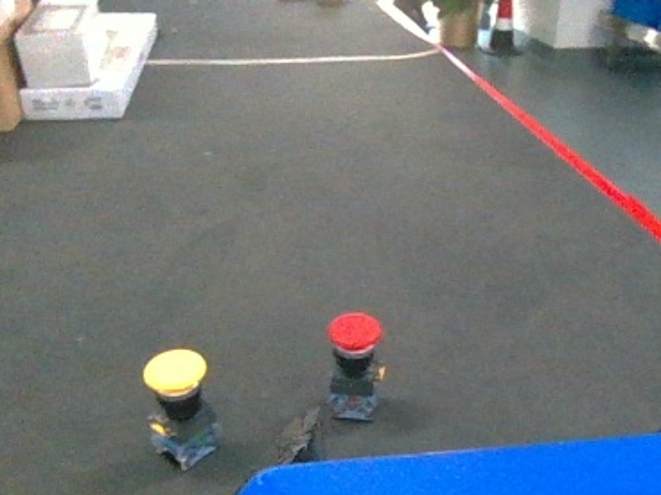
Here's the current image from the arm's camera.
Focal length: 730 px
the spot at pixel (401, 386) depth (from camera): 581 millimeters
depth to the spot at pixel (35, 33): 1118 millimeters
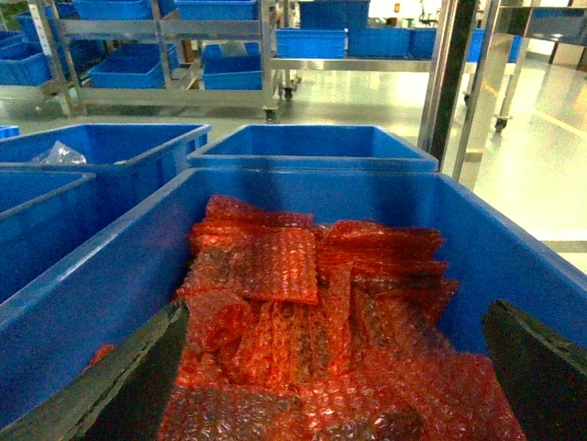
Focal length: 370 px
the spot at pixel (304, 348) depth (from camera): 300 millimeters
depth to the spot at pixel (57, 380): 222 millimeters
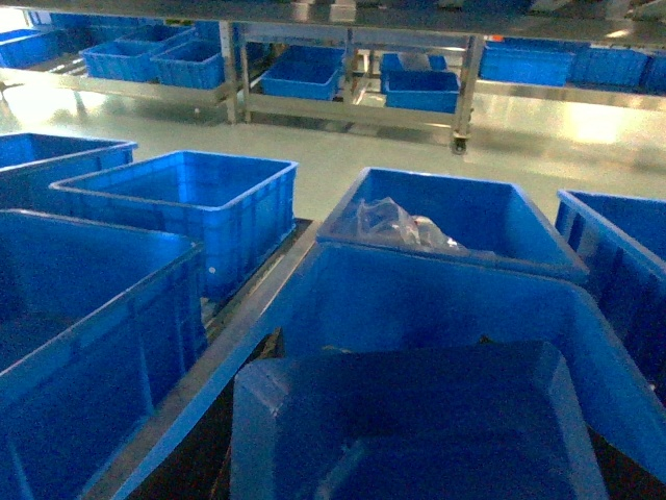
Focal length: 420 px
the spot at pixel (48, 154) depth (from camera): 1109 millimeters
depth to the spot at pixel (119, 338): 393 millimeters
